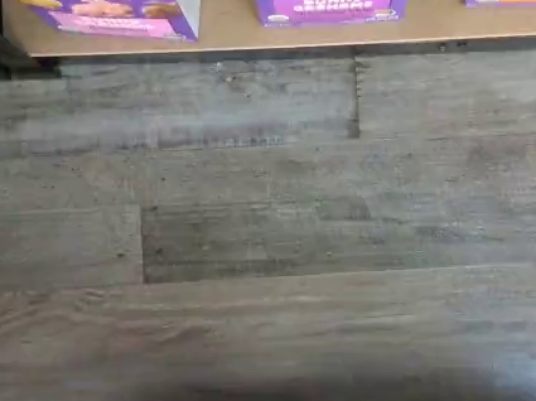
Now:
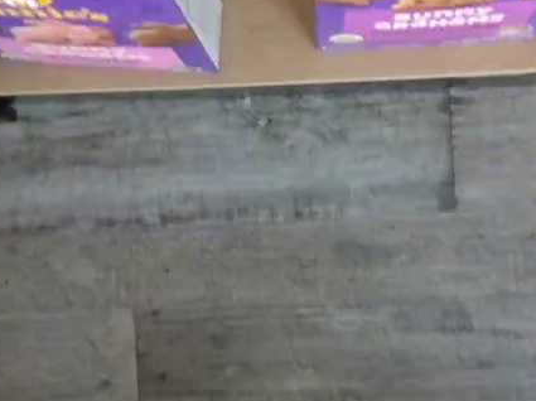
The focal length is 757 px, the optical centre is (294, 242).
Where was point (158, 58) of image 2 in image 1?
[158, 27]
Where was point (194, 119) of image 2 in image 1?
[182, 76]
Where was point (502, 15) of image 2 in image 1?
[371, 2]
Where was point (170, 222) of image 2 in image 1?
[165, 147]
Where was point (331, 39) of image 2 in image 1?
[269, 18]
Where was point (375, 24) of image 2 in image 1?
[293, 7]
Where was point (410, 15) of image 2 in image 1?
[313, 1]
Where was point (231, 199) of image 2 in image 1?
[207, 131]
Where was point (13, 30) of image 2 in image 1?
[73, 7]
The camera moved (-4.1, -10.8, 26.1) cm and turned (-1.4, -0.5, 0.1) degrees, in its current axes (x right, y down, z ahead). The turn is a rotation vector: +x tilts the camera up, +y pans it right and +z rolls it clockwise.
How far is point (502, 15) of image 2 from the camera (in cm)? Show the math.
In image 1: (371, 2)
Lens distortion: small
Without the rotation = (371, 2) rotated by (1.4, 0.5, -0.1) degrees = (378, -19)
Parallax in x = 378 - 502 = -124 px
Pixels from centre = 378 - 294 = 84 px
Depth = (focal length * move right - pixels from centre * move ahead) / parallax = (757 * (-4.1) - 84 * 26.1) / (-124) = (-3103.7 - 2192.4) / (-124) = -5296.1 / (-124) = 42.7 cm
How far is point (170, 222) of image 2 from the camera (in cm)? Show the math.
In image 1: (165, 147)
Lens distortion: small
Without the rotation = (165, 147) rotated by (1.4, 0.5, -0.1) degrees = (171, 129)
Parallax in y = 129 - 222 = -93 px
Pixels from centre = 129 - 242 = -113 px
Depth = (focal length * move down - pixels from centre * move ahead) / parallax = (757 * (-10.8) - (-113) * 26.1) / (-93) = (-8175.6 - (-2949.3)) / (-93) = -5226.3 / (-93) = 56.2 cm
